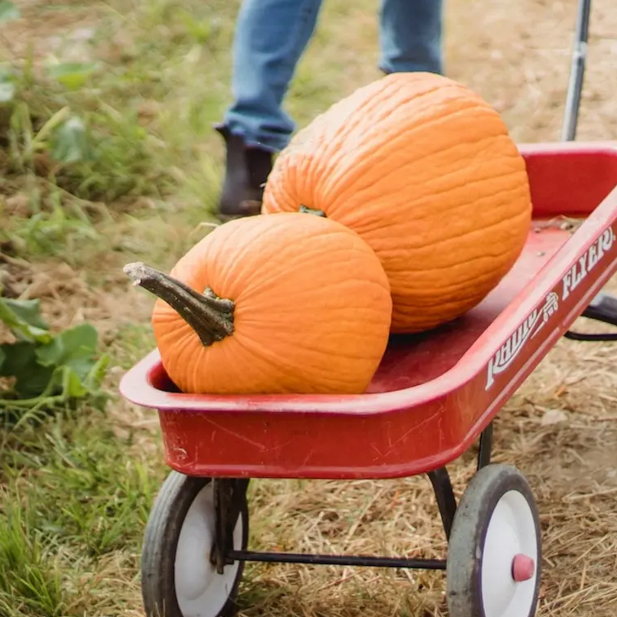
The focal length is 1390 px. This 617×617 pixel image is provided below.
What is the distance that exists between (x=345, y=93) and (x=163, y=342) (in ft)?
7.26

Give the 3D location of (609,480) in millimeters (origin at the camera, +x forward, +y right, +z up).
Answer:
(2643, 574, -328)

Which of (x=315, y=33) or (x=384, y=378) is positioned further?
(x=315, y=33)

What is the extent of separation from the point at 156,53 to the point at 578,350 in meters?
1.85

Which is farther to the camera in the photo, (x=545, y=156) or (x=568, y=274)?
(x=545, y=156)

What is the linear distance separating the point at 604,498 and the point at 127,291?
1351mm

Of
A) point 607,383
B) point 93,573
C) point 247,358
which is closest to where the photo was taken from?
point 247,358

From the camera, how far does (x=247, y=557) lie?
2.32m

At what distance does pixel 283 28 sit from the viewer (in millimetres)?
3305

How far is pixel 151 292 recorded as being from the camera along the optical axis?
1.88 meters

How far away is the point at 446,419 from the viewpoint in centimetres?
193

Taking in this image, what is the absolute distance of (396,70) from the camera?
3510 millimetres

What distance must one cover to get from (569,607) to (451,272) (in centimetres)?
61

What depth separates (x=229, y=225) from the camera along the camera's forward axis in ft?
6.90

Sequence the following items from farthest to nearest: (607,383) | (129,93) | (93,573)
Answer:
1. (129,93)
2. (607,383)
3. (93,573)

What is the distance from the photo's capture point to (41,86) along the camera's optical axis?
396 cm

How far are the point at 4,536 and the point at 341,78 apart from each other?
2.21 meters

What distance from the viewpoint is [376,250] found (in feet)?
7.11

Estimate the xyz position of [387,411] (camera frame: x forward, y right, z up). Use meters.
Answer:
(1.88, 0.11, -0.14)

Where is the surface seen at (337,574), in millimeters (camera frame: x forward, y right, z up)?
(2472, 52, -467)

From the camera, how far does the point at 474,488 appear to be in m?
2.11

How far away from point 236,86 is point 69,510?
121 centimetres
